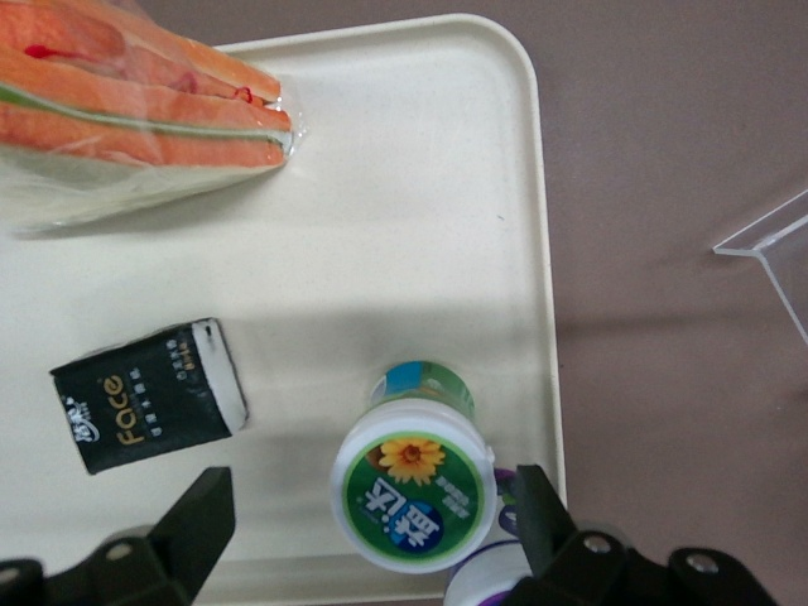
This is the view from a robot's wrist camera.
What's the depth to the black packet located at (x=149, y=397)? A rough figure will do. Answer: 8 inches.
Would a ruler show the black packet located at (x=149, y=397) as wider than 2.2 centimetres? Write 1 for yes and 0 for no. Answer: 1
